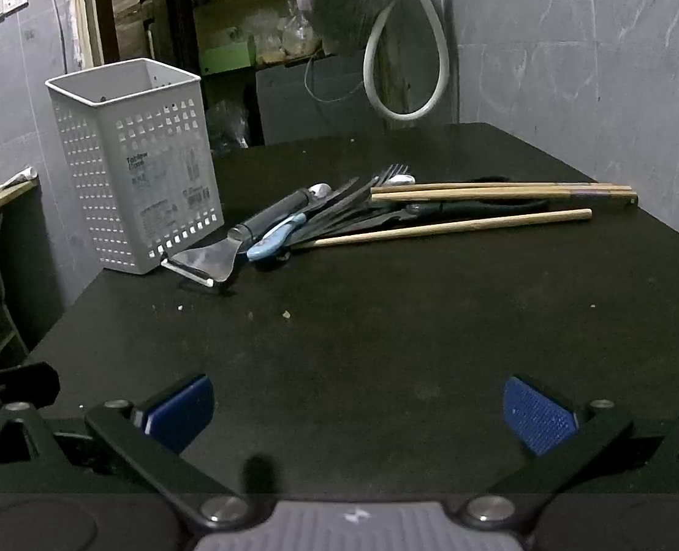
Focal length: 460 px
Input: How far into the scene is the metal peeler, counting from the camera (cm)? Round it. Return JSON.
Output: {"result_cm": 32}
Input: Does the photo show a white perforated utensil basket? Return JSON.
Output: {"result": true}
